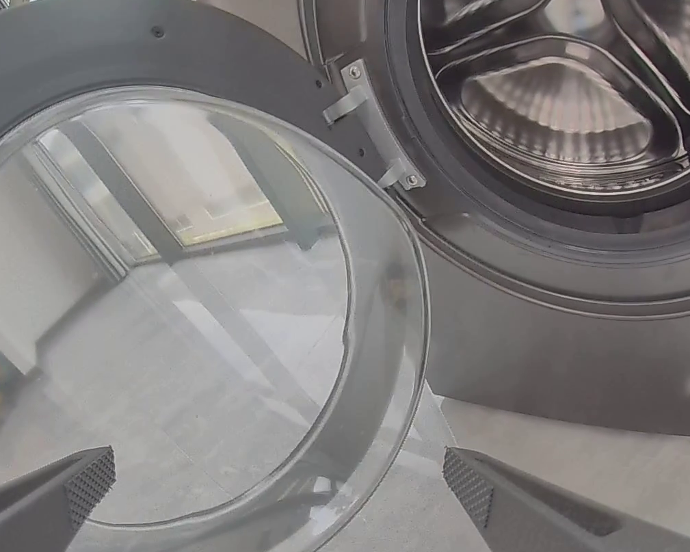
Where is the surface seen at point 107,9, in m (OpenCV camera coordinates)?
(-0.138, -0.168, 0.154)

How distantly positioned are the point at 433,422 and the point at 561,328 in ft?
0.994

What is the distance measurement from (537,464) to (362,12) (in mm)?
573

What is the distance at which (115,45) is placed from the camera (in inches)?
6.35

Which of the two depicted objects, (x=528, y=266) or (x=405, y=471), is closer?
(x=528, y=266)

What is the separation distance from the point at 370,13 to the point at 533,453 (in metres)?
0.566

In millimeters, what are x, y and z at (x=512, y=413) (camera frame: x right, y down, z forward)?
(268, 212, 529)

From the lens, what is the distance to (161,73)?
0.598 feet

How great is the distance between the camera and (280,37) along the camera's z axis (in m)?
0.285

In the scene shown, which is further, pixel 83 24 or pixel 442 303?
pixel 442 303

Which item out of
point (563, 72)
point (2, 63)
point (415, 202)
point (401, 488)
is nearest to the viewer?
point (2, 63)

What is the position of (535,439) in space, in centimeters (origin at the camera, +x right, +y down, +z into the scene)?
(28.7, 23.5, 48.0)

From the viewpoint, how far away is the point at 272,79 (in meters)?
0.240

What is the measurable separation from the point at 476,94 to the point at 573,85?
0.143 m

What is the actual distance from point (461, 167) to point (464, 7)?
32.1 cm

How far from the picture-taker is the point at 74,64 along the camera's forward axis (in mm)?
146

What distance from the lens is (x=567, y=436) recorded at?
1.504ft

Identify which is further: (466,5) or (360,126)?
(466,5)

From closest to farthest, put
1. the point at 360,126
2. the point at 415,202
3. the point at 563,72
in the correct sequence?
the point at 360,126, the point at 415,202, the point at 563,72

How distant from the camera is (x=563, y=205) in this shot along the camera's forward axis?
13.12 inches

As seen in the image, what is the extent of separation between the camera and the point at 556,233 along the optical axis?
1.001ft

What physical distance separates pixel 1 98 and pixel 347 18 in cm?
25.8

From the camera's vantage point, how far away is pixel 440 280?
1.340ft
